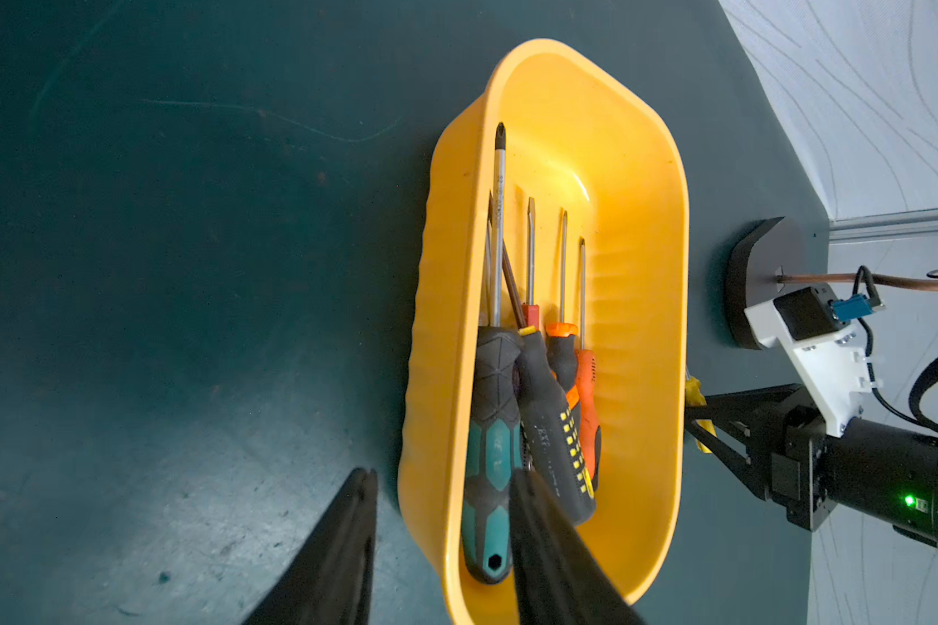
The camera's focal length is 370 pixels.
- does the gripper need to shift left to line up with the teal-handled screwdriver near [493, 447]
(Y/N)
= N
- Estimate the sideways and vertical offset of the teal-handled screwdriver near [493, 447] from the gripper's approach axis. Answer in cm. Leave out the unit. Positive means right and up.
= 2.1, -4.6
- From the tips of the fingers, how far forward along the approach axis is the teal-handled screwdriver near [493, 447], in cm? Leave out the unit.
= 5.3
